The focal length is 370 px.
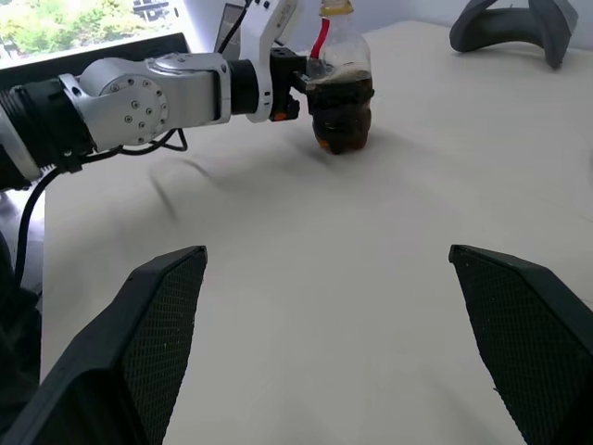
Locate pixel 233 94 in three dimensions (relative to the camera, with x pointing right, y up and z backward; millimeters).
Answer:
(-54, 115, -323)

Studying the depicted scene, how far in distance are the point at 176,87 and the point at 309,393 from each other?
24.9 cm

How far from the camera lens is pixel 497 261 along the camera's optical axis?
0.082 metres

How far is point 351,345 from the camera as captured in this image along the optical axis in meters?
0.219

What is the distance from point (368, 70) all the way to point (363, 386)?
283 mm

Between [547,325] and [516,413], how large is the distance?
2.2cm

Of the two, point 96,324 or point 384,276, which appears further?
point 384,276

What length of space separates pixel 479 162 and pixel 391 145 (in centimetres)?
9.1

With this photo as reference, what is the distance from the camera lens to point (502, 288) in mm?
79

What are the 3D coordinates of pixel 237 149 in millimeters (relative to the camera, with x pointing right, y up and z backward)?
(-66, 86, -426)

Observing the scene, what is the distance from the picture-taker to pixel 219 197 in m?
0.363

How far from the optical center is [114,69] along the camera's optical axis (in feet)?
0.891

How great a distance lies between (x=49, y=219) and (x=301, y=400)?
0.325m

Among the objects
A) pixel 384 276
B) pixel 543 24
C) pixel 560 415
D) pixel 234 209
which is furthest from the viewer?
pixel 543 24

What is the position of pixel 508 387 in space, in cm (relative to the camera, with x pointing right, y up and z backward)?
(4.5, -3.5, -7.6)

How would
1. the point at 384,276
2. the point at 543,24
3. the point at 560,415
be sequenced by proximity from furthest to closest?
the point at 543,24 > the point at 384,276 > the point at 560,415

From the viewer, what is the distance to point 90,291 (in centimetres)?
28.5

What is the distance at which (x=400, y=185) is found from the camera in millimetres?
340

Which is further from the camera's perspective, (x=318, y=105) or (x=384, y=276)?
(x=318, y=105)

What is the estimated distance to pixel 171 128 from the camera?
0.311 meters

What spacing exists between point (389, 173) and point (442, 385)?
0.217 meters

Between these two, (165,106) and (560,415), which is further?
(165,106)

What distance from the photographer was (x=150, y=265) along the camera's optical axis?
0.081 metres
